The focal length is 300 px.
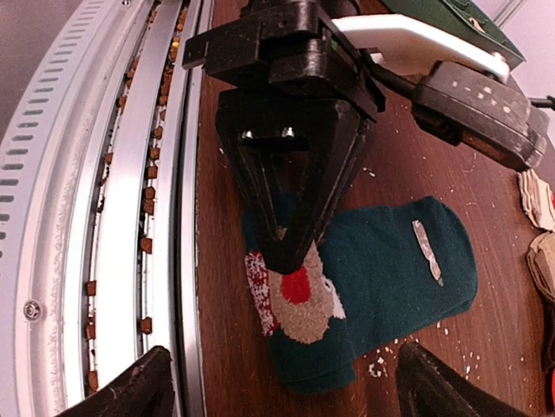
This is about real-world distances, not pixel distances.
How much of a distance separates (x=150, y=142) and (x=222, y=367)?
0.464ft

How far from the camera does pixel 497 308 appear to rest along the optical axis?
199 millimetres

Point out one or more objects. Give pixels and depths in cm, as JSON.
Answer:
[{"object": "metal rail", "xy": [113, 217], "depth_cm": 14.3}, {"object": "dark teal sock", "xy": [390, 269], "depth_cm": 17.2}, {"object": "bench", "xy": [227, 347], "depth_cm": 13.5}]

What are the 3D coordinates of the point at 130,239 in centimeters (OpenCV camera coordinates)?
(-8.0, 1.8, 14.2)

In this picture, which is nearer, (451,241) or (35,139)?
(35,139)

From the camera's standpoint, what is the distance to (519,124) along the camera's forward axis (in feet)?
0.23

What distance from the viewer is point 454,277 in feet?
0.59

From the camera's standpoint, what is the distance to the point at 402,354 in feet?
0.28

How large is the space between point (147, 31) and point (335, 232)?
0.764 feet

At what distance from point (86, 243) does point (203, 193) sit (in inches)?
2.88

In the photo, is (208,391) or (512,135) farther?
(208,391)

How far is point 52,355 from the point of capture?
10.1 cm

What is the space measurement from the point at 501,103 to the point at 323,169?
0.07 m

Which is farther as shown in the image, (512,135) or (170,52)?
(170,52)

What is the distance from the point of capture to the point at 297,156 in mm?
193

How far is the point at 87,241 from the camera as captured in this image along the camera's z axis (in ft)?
0.44

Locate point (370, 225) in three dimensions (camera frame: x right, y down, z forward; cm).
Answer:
(5.6, 1.2, 17.8)

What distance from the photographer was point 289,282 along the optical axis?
0.13m
